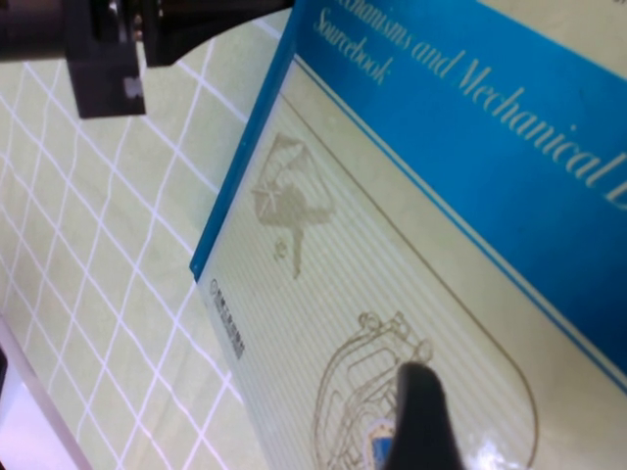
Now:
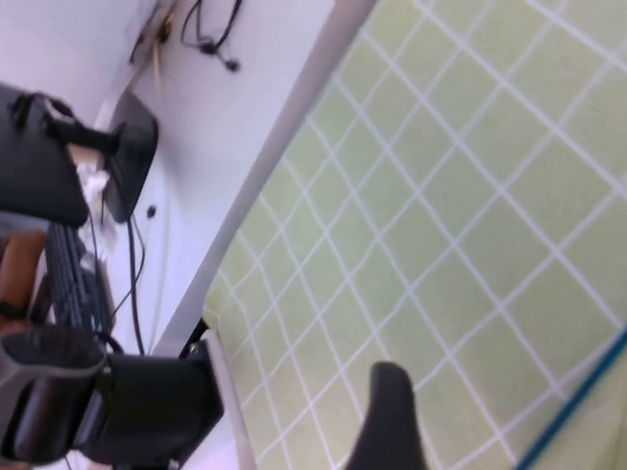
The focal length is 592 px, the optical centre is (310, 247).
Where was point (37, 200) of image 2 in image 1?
out of view
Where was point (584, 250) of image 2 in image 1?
[217, 69]
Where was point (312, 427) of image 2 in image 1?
[80, 335]
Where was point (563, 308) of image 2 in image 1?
[217, 129]
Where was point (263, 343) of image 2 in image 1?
[22, 279]
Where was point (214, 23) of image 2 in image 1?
out of view
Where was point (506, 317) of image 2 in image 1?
[184, 157]
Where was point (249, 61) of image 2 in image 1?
out of view
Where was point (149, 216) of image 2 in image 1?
out of view
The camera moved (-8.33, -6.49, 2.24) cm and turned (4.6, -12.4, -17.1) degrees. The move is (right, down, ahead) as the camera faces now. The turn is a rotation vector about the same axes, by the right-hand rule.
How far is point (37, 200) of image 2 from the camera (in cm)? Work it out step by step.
Match in image 1: out of view, so can't triangulate
Estimated depth ≈ 63.7 cm
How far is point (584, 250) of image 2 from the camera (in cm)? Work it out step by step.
Match in image 1: (217, 69)
Lens distortion: small
With the camera's turn undone = (217, 69) rotated by (-4.6, 12.4, 17.1) degrees = (393, 119)
Shift in x = 393 - 584 = -191 px
Pixels from centre = 393 - 310 = 83 px
Depth = (focal length · move right - pixels from centre · move ahead) / shift = (592 · (-8.33) - 83 · 2.24) / (-191) = (-4931.36 - 185.92) / (-191) = -5117.28 / (-191) = 26.8 cm
